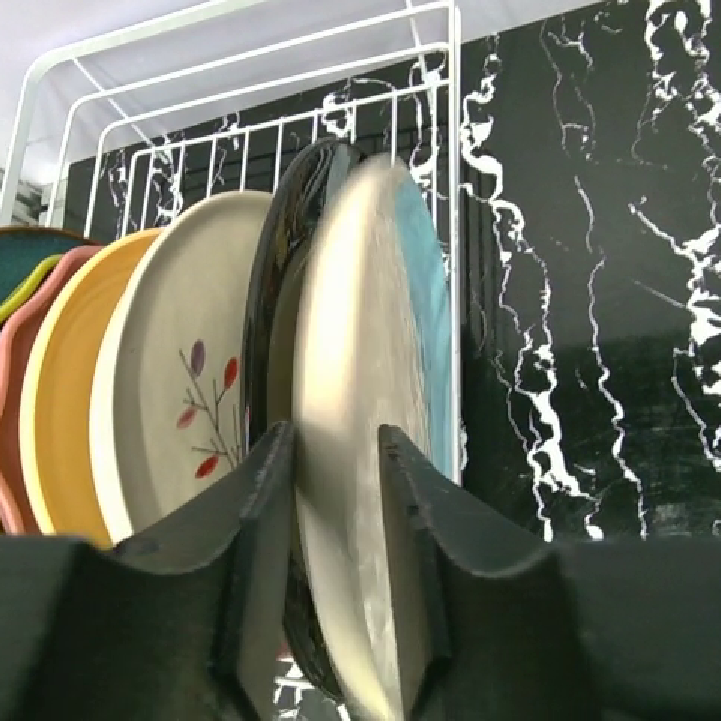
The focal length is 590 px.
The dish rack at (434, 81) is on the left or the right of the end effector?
Should be right.

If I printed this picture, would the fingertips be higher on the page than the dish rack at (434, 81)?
No.

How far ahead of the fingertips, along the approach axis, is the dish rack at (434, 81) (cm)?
35 cm more.

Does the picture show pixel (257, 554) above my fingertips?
No.

